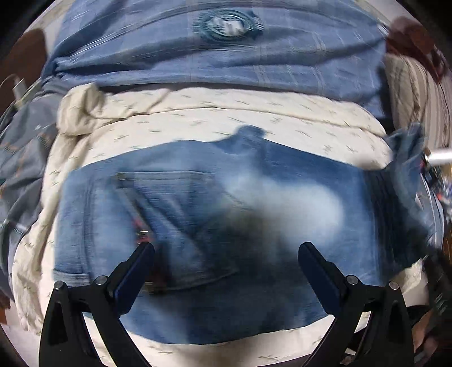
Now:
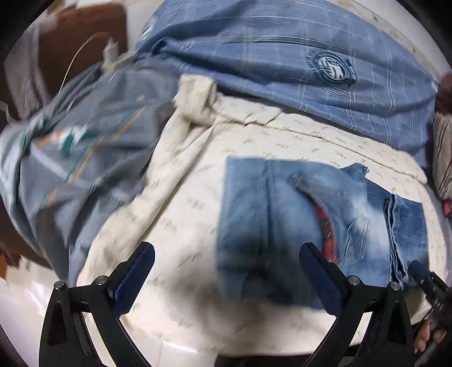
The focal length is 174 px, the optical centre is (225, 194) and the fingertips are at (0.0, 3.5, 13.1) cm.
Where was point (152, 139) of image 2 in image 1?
[41, 167]
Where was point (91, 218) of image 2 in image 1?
[9, 250]
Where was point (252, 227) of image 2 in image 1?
[73, 244]
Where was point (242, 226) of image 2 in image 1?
[66, 244]
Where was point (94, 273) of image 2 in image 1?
[18, 293]
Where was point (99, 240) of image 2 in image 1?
[14, 267]
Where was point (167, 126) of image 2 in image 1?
[52, 148]
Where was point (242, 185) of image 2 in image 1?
[70, 200]
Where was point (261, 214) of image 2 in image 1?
[80, 230]
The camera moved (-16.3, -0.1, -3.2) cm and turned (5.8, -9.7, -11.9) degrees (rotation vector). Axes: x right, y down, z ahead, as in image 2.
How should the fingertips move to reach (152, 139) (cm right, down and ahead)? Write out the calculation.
Match in image 1: (41, 167)
Lens distortion: too large to triangulate
Estimated depth ≈ 26.5 cm
Right of the camera ≈ -12.2 cm
Down from the camera ≈ -9.2 cm
Offset = (right, down, depth) - fingertips = (-12.2, -9.2, 26.5) - (0.0, 3.5, 13.1) = (-12.2, -12.7, 13.4) cm
Between the fingers? no
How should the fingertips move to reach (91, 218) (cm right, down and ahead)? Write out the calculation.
Match in image 1: (9, 250)
Lens distortion: too large to triangulate
Estimated depth ≈ 16.4 cm
Right of the camera ≈ -16.4 cm
Down from the camera ≈ 3.0 cm
Offset = (right, down, depth) - fingertips = (-16.4, 3.0, 16.4) - (0.0, 3.5, 13.1) = (-16.4, -0.5, 3.3) cm
Between the fingers? no
